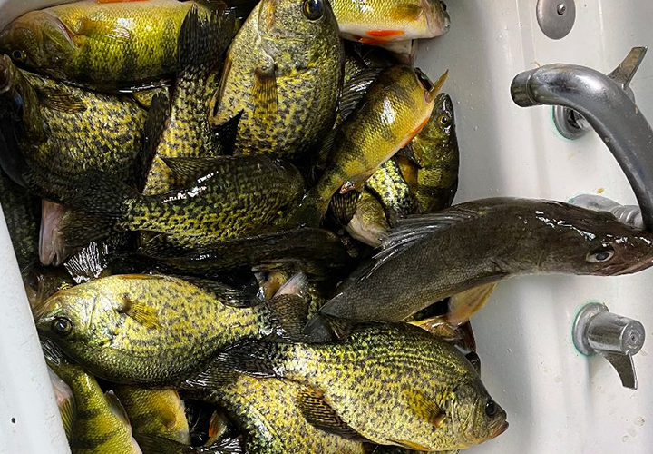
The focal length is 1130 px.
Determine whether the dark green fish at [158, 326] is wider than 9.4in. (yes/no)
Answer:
no
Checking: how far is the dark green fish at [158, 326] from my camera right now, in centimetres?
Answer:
102.0cm
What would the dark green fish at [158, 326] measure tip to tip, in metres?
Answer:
0.240m
